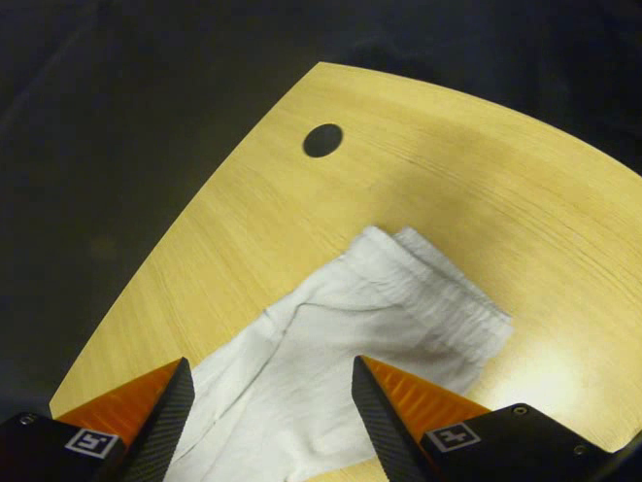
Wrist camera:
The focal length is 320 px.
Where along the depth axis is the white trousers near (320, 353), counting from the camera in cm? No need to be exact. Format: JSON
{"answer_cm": 27}

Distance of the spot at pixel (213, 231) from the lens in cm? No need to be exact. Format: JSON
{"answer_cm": 43}

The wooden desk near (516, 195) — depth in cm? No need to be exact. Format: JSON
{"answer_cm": 26}

